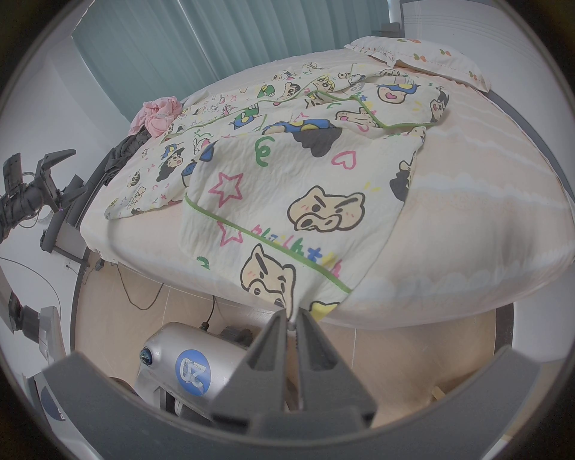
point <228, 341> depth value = 27.2 cm
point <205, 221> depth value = 10.2 cm
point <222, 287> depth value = 11.9 cm
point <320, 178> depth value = 10.7 cm
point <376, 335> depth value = 36.5 cm
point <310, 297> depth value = 8.4 cm
